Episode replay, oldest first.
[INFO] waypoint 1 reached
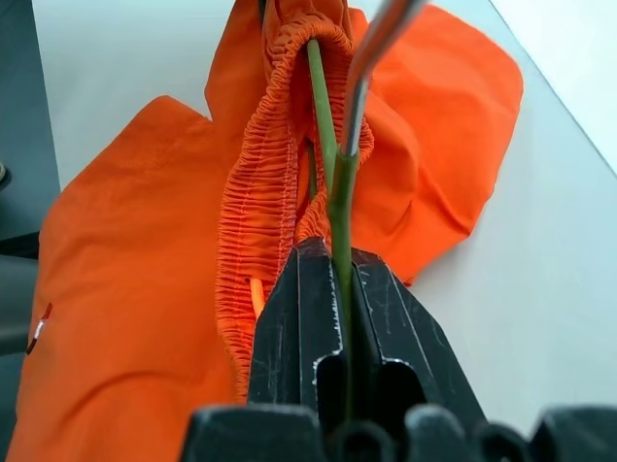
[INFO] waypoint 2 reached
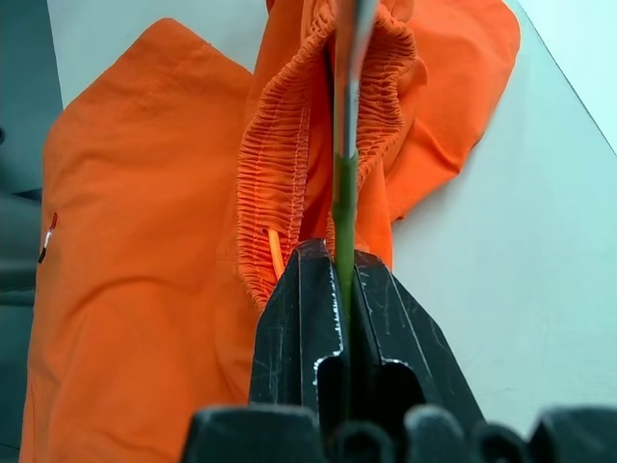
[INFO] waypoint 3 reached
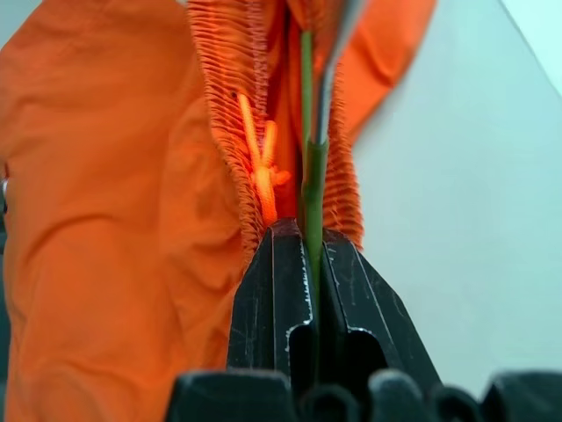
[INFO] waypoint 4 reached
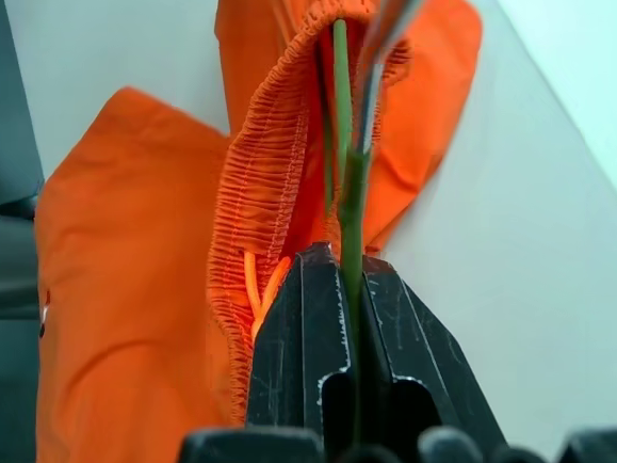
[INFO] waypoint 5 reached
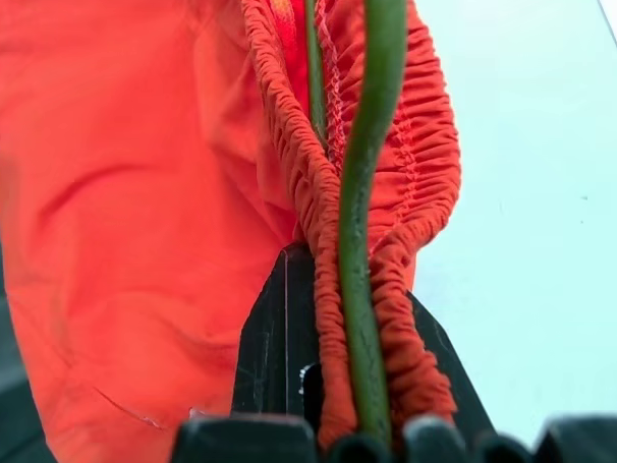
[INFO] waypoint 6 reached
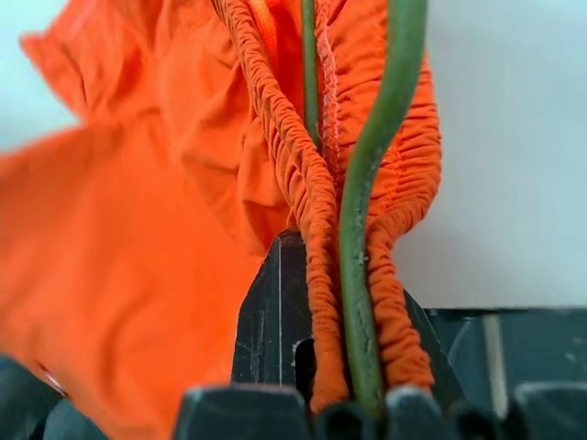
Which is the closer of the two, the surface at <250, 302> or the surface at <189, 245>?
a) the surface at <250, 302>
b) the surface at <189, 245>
a) the surface at <250, 302>
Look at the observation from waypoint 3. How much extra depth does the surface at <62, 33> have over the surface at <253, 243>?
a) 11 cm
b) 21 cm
a) 11 cm
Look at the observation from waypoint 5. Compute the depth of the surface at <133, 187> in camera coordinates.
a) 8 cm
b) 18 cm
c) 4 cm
b) 18 cm
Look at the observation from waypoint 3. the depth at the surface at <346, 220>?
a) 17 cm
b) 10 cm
b) 10 cm
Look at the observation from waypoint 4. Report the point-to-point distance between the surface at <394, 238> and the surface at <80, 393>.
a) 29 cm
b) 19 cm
b) 19 cm
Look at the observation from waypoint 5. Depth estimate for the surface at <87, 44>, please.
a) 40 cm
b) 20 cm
b) 20 cm
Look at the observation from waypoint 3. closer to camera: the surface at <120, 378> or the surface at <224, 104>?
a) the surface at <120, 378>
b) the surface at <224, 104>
b) the surface at <224, 104>
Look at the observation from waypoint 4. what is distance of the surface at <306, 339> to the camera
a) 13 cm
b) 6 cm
b) 6 cm
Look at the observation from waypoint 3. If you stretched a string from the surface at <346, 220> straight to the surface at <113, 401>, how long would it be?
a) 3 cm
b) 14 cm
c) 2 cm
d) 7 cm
b) 14 cm
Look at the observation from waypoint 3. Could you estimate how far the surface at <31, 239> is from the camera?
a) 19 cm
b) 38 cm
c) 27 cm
a) 19 cm
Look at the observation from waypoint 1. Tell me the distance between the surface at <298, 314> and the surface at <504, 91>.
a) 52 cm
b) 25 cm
b) 25 cm
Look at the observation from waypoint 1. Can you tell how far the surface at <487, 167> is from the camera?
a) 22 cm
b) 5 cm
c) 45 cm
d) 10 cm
a) 22 cm
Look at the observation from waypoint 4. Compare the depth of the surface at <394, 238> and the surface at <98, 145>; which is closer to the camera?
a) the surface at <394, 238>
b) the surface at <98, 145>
a) the surface at <394, 238>
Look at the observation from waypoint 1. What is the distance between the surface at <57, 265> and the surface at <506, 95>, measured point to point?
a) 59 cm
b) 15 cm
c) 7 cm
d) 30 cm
d) 30 cm
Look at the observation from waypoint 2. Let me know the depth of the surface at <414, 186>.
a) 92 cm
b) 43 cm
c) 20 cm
c) 20 cm
